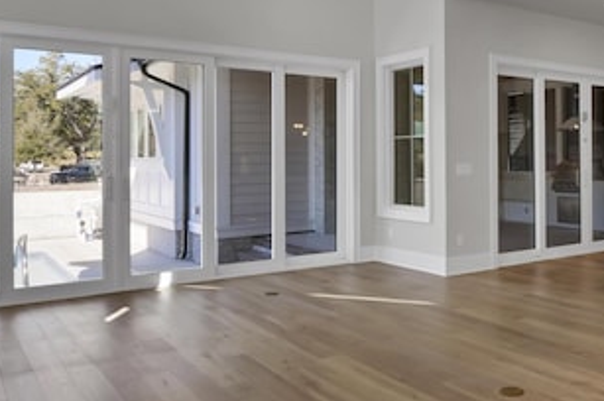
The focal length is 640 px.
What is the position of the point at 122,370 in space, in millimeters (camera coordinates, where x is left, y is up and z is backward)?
(986, -966, -4033)

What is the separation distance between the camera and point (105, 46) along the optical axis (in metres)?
6.24

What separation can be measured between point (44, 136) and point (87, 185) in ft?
1.80

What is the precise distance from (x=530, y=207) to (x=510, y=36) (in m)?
1.98

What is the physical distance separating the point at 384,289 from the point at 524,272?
1668 millimetres

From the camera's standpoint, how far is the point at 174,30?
646cm

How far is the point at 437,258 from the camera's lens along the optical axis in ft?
21.6

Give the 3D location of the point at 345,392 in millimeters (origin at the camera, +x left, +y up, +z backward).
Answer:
(-242, -993, -3427)

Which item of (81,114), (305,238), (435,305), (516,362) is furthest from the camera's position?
(305,238)

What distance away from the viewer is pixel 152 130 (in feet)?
21.3

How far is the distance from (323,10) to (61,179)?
10.4ft

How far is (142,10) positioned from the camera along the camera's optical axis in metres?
6.33

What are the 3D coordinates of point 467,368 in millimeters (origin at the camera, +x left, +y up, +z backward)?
(-955, -968, -3646)

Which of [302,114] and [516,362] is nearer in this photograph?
[516,362]

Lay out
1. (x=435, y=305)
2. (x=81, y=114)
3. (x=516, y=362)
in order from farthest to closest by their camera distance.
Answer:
(x=81, y=114) > (x=435, y=305) > (x=516, y=362)

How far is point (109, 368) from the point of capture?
4.08 m

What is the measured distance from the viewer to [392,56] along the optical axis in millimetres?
7132

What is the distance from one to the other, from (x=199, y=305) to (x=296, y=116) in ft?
8.12

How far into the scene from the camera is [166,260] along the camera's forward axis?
666cm

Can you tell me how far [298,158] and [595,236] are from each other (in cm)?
391

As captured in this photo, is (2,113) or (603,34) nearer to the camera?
(2,113)

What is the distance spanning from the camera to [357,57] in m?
7.34

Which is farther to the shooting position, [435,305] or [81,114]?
[81,114]
